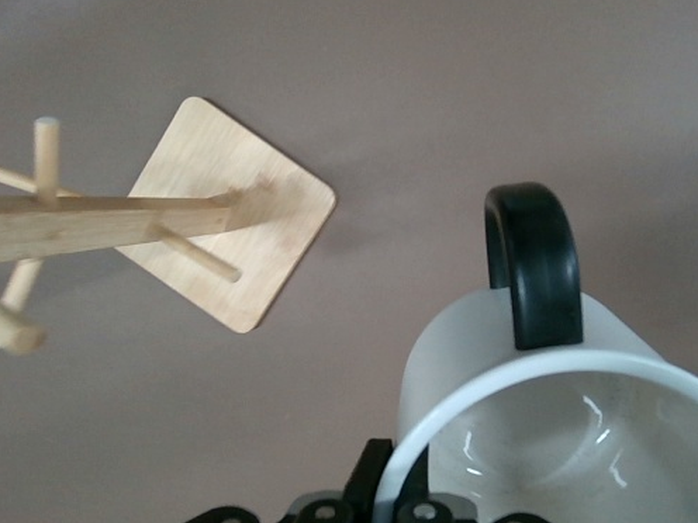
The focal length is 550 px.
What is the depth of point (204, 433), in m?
0.53
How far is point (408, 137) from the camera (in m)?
0.48
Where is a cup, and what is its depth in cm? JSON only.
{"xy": [545, 411], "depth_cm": 19.7}
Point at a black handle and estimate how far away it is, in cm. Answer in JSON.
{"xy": [532, 259], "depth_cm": 11.9}
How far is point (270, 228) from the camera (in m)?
0.49
